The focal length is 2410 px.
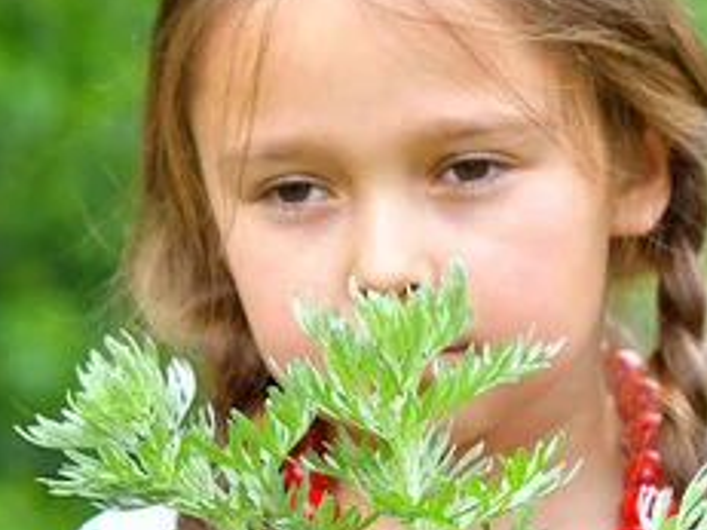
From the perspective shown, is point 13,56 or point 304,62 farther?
point 13,56

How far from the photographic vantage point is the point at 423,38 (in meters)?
1.53

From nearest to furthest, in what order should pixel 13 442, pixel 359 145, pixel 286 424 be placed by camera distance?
pixel 286 424 → pixel 359 145 → pixel 13 442

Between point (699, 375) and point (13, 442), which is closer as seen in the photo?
point (699, 375)

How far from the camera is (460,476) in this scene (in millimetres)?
1353

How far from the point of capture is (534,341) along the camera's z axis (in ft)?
5.05

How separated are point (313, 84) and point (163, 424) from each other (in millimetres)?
326

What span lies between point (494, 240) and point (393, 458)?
0.30 m

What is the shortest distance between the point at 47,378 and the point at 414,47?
13.1ft

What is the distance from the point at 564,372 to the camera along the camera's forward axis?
1.69 metres

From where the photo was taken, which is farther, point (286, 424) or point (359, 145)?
point (359, 145)

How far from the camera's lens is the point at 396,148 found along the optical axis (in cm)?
150

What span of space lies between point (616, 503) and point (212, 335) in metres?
0.33

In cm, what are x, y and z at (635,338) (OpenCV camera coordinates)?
(23, 6, 196)

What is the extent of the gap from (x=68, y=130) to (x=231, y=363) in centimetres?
391

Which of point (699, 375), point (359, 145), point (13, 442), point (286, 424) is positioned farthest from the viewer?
point (13, 442)

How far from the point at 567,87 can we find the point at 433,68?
0.42 ft

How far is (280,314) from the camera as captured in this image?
155 centimetres

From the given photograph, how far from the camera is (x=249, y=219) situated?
1567 millimetres

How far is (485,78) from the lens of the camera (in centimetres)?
154

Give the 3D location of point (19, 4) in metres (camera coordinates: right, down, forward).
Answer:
(-0.82, -0.64, 5.96)

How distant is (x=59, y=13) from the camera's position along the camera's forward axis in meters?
5.94

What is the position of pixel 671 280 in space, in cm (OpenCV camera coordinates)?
(24, 1, 181)
